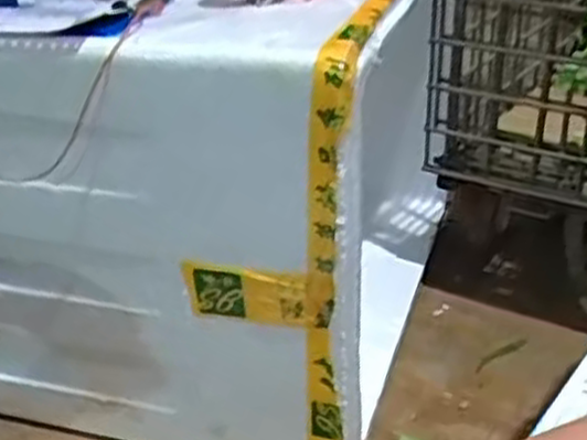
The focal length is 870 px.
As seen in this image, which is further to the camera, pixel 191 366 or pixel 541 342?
pixel 541 342

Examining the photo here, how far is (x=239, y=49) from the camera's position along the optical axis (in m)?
0.688

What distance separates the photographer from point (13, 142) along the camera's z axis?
77.4 centimetres

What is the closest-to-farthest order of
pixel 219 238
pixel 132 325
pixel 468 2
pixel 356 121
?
pixel 356 121 → pixel 219 238 → pixel 132 325 → pixel 468 2

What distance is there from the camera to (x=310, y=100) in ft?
2.197

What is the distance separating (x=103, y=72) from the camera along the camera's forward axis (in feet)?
2.340

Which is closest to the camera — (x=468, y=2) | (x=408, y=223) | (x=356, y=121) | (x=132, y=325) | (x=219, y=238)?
(x=356, y=121)

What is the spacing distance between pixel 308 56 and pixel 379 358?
1.400ft

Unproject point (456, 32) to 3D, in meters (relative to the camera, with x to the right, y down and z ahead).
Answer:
(0.198, -0.226, 1.083)

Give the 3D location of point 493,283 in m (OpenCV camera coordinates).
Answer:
(0.274, 0.088, 1.186)

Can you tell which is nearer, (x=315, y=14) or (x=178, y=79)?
(x=178, y=79)

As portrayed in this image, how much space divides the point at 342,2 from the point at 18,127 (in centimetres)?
30.7

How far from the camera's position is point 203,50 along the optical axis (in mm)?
689

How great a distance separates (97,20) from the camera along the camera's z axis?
72.0 centimetres

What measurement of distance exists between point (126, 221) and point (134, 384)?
195mm

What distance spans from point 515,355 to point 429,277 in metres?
0.208

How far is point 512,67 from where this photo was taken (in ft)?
4.112

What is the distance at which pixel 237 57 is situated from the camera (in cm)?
67.8

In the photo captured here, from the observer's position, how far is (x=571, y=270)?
1151 mm

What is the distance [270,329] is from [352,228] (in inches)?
5.27

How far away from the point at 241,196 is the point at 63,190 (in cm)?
17.2

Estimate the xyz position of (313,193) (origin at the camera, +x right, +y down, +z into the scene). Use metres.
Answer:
(0.016, -0.021, 0.707)

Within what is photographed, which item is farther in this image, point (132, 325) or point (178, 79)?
point (132, 325)
